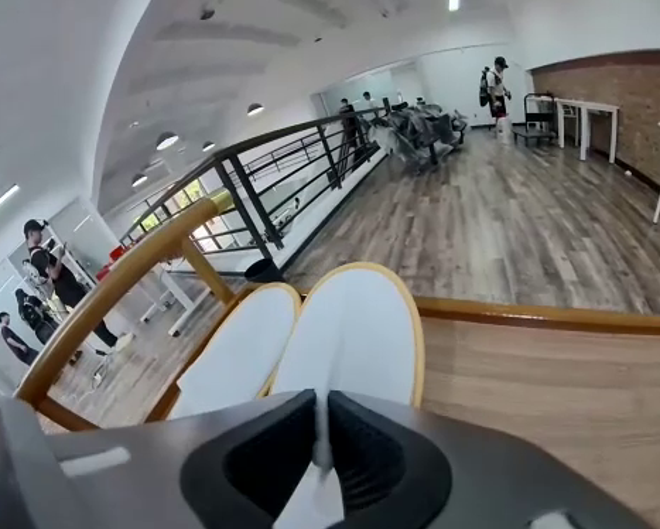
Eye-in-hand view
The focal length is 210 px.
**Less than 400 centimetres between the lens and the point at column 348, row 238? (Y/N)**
Y.

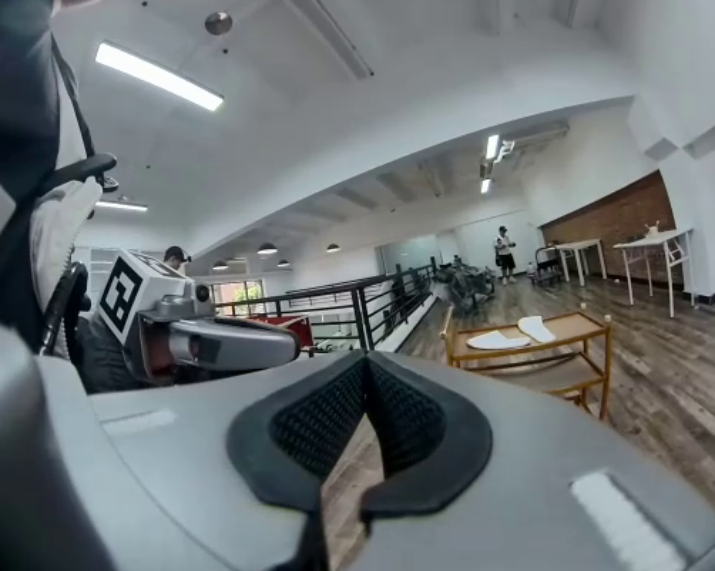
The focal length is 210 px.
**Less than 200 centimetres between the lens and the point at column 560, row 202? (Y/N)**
N.

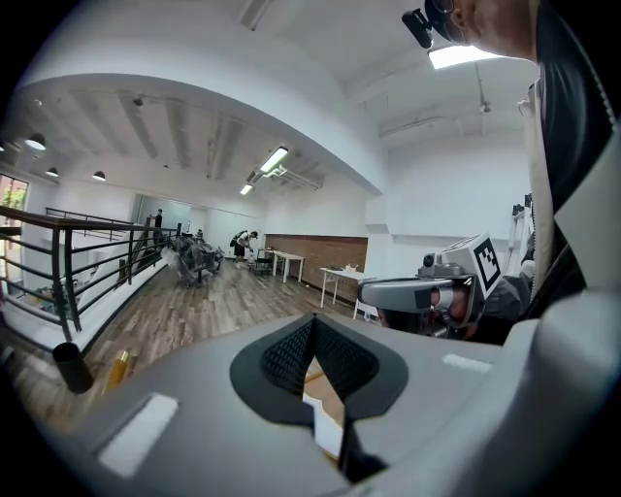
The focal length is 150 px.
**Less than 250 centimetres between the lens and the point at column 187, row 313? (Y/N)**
Y.

